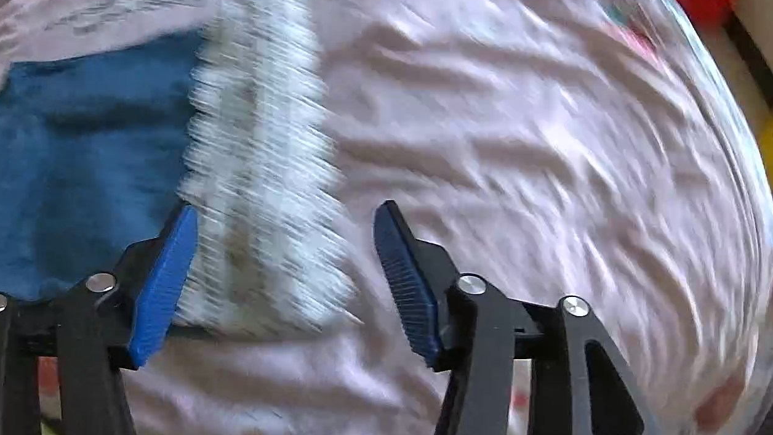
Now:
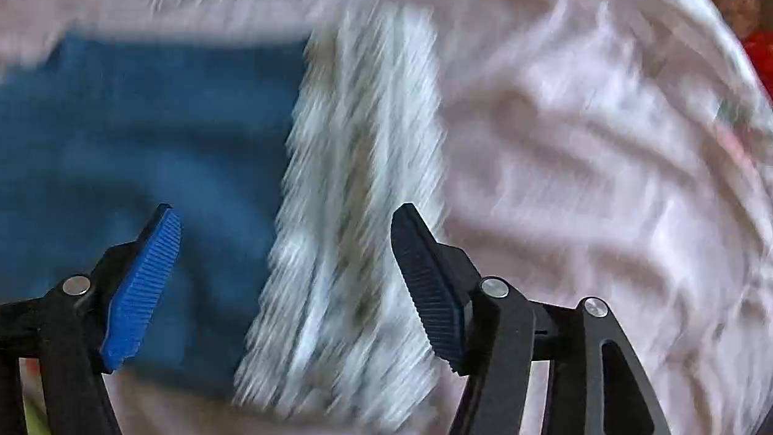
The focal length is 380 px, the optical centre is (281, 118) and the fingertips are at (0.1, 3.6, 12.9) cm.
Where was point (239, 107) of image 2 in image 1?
[155, 101]
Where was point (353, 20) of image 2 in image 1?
[240, 7]
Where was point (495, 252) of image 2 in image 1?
[381, 166]
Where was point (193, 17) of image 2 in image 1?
[111, 34]
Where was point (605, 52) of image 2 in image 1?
out of view
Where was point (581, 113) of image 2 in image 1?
[454, 37]
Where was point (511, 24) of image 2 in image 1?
out of view
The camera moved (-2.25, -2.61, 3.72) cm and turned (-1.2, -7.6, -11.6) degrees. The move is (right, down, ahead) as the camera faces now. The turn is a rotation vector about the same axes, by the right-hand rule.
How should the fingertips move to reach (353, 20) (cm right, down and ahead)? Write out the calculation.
In image 1: (240, 7)
Lens distortion: too large to triangulate
Depth by eye ≈ 23.2 cm
Right of the camera ≈ 4.5 cm
Down from the camera ≈ -6.2 cm
Offset = (right, down, depth) - fingertips = (4.5, -6.2, 23.2) - (0.1, 3.6, 12.9) = (4.4, -9.8, 10.3) cm
Is that point where the fingertips would close? no
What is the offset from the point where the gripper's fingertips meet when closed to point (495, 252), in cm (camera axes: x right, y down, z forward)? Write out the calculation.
In image 1: (381, 166)
Lens distortion: too large to triangulate
Depth by eye ≈ 13.6 cm
Right of the camera ≈ 9.1 cm
Down from the camera ≈ 5.7 cm
Offset = (right, down, depth) - fingertips = (9.1, 5.7, 13.6) - (0.1, 3.6, 12.9) = (9.0, 2.1, 0.7) cm
Is that point where the fingertips would close? no
